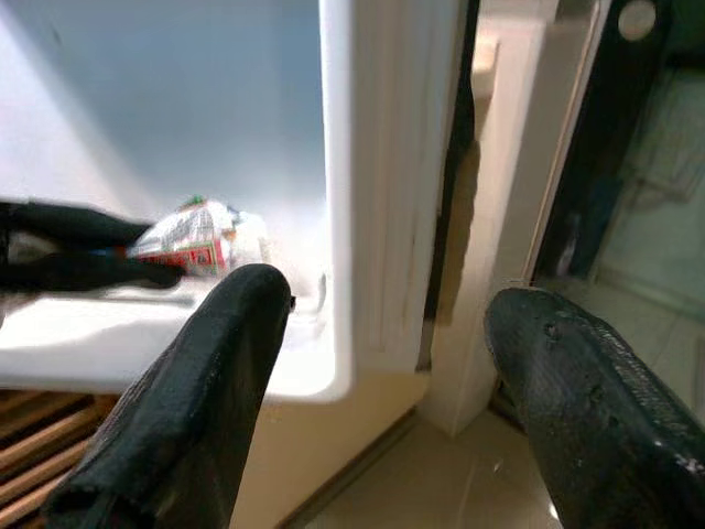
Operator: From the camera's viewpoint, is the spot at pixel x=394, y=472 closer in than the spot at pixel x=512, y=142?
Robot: no
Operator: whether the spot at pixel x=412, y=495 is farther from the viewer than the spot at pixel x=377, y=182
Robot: yes
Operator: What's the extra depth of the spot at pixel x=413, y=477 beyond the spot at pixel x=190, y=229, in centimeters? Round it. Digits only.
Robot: 66
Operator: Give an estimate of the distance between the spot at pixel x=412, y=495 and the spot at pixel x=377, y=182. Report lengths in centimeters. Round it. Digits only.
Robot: 82
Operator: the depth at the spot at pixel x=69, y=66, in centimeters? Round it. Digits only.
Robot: 22
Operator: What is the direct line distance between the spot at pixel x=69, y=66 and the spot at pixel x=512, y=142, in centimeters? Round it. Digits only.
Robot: 57
